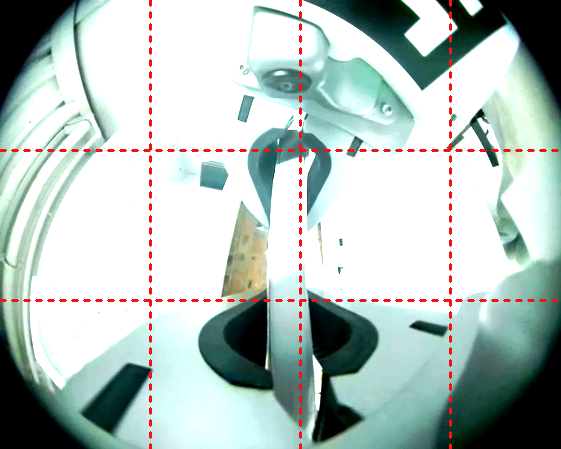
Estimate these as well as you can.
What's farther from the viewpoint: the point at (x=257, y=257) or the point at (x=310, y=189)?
The point at (x=257, y=257), by depth.
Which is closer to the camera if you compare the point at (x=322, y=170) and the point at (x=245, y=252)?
The point at (x=322, y=170) is closest.
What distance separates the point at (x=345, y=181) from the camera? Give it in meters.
Maybe 0.078 m.
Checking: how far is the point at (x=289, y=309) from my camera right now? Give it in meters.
It's about 0.071 m away.
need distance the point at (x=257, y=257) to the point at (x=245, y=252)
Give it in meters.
About 0.057 m apart.
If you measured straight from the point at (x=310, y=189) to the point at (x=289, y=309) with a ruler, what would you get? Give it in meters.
They're about 0.080 m apart.
